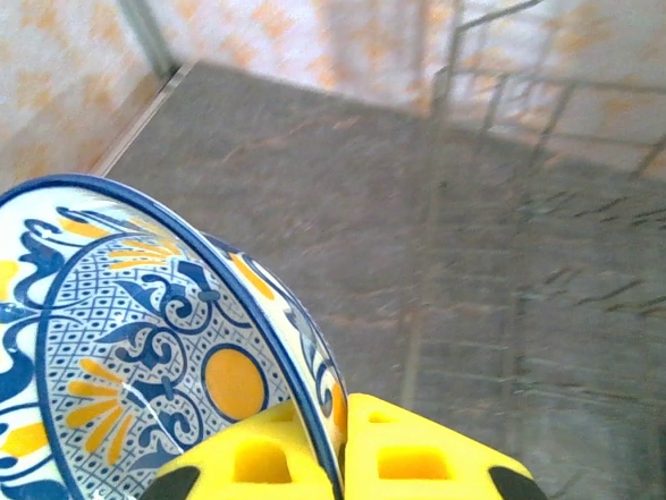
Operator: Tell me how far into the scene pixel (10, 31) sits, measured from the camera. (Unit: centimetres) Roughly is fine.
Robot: 51 cm.
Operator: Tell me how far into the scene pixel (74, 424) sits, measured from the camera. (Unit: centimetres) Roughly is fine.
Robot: 13 cm.
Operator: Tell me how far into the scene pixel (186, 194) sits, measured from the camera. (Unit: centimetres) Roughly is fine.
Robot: 58 cm.
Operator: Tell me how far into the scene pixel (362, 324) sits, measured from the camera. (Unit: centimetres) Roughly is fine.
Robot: 48 cm.
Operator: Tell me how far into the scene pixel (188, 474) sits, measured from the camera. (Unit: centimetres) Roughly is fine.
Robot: 6 cm.
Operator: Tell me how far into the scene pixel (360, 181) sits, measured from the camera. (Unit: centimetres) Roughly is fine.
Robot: 56 cm.
